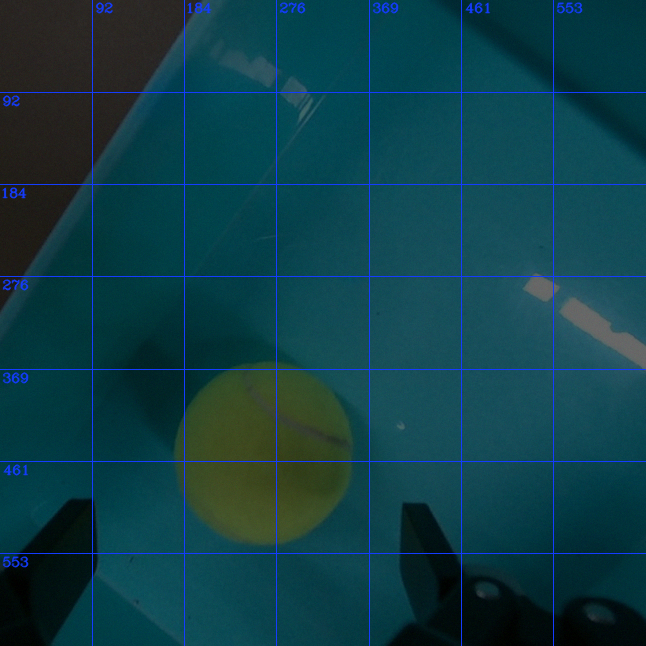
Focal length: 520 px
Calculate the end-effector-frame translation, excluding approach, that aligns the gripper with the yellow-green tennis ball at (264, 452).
right 0.003 m, up 0.010 m
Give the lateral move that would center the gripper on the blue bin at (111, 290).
left 0.046 m
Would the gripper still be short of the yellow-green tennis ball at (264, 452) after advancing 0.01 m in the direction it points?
yep
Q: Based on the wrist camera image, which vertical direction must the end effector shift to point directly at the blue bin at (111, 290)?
up
